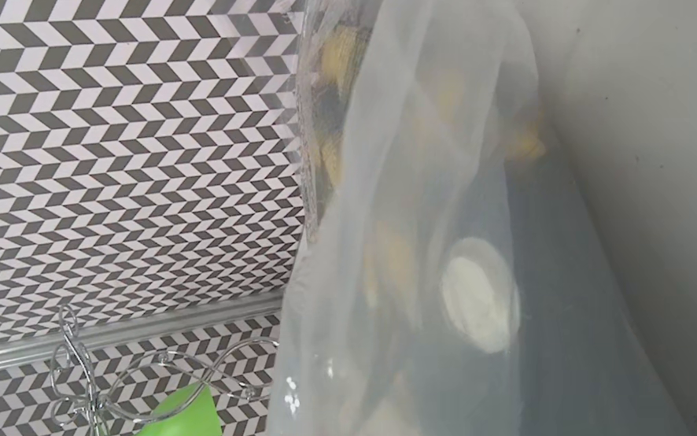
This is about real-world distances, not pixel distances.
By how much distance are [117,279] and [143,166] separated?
0.854ft

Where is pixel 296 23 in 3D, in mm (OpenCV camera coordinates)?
(-49, -163, 467)

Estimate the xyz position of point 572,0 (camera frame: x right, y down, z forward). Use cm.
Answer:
(10.0, -9.5, 26.9)

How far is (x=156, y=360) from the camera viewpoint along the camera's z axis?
84.2cm

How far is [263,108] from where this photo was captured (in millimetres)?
557

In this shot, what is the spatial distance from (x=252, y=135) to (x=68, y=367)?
499mm

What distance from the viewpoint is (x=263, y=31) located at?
46.3cm

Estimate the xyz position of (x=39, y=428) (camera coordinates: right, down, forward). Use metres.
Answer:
(-0.472, 0.301, 0.742)

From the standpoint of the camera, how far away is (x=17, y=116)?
0.428 m

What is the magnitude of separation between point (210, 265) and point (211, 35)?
446 mm

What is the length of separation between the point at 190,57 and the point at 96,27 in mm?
89

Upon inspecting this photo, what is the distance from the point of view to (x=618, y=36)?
0.253m

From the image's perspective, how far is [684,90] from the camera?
234 millimetres

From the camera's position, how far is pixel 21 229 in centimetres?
56.2

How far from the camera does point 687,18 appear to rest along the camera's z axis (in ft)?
0.744

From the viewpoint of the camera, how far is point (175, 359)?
855 millimetres
